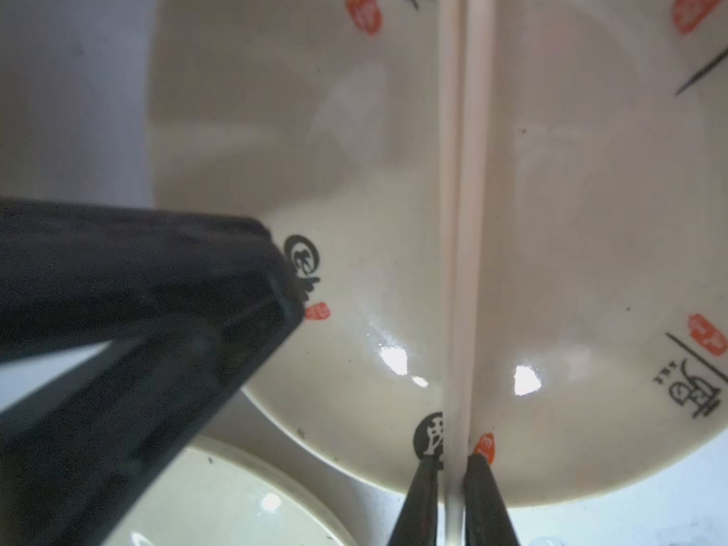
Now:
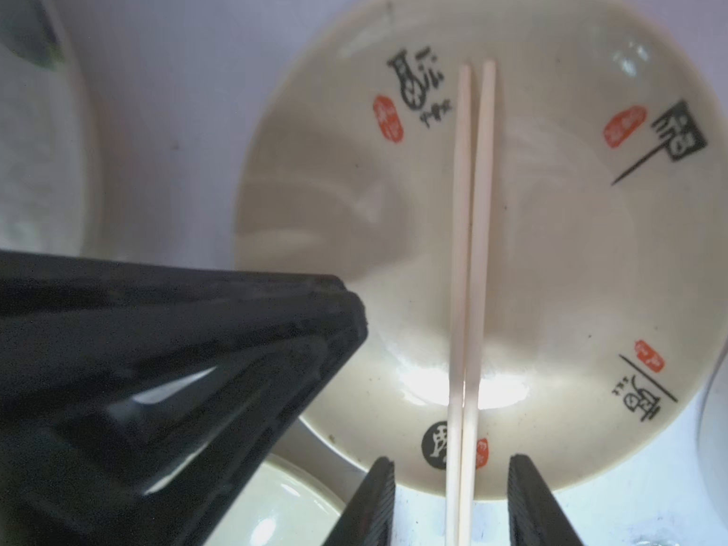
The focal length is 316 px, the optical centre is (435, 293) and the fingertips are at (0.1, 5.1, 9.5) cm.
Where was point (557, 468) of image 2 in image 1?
[579, 472]
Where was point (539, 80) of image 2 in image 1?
out of view
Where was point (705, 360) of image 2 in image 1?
out of view
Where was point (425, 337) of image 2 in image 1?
[417, 309]
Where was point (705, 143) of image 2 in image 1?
out of view
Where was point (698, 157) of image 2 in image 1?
out of view
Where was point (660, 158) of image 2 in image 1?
out of view
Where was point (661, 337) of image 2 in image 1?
out of view
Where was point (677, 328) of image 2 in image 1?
out of view
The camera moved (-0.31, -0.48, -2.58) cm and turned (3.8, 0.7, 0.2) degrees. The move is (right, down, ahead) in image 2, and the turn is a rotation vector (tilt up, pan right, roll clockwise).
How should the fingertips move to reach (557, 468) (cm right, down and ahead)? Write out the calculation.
Match in image 1: (579, 472)
Lens distortion: small
Corrected for the turn = (579, 472) rotated by (-3.8, -0.7, -0.2) degrees = (581, 499)
Parallax in y = 499 - 468 = 31 px
Pixels from centre = 499 - 293 = 206 px
Depth = (focal length · move down - pixels from centre · move ahead) / parallax = (316 · (-0.48) - 206 · (-2.58)) / 31 = (-151.68 - (-531.48)) / 31 = 379.8 / 31 = 12.3 cm
Right of the camera ≈ 4.6 cm
Down from the camera ≈ 6.4 cm
From the fingertips = (right, down, depth) - fingertips = (4.6, 6.4, 12.3) - (0.1, 5.1, 9.5) = (4.5, 1.3, 2.8) cm
Would the fingertips close on that exact spot? no
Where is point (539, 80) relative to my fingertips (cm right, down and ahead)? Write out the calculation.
Match in image 1: out of view, so can't triangulate
Depth by eye ≈ 8.8 cm
Right of the camera ≈ 2.8 cm
Down from the camera ≈ -5.5 cm
From the fingertips = (right, down, depth) - fingertips = (2.8, -5.5, 8.8) - (0.1, 5.1, 9.5) = (2.7, -10.6, -0.7) cm
Would the fingertips close on that exact spot? no
